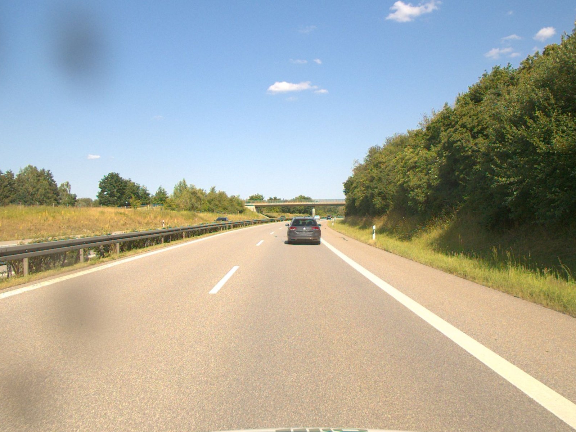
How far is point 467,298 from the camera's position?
435 inches

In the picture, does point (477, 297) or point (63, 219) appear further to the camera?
point (63, 219)

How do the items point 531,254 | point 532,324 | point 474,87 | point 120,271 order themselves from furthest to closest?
point 474,87
point 531,254
point 120,271
point 532,324

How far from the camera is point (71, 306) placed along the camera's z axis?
370 inches

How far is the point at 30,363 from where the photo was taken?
5.88 m

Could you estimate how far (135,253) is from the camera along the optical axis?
21.5 m

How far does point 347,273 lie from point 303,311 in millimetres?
6506

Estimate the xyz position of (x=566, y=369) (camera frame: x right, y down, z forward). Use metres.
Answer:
(2.85, 1.50, 5.94)

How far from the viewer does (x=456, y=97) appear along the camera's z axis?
142 feet

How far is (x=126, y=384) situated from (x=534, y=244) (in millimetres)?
18837

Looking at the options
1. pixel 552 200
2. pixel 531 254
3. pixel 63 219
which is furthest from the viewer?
pixel 63 219

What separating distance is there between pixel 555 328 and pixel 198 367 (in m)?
5.21

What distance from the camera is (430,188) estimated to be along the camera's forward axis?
39.5 metres

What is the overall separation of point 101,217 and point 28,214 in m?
16.1

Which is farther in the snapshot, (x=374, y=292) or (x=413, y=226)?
(x=413, y=226)

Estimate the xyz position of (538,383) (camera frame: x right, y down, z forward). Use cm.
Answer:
(234, 149, 543)

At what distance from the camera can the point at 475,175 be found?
28.4 metres

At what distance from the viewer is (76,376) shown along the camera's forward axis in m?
5.45

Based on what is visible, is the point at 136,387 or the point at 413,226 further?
the point at 413,226

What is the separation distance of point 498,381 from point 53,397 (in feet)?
13.1

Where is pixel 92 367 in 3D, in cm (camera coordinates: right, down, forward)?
(-194, 143, 579)

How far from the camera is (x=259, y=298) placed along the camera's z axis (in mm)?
10620

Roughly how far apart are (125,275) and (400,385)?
10.0 m
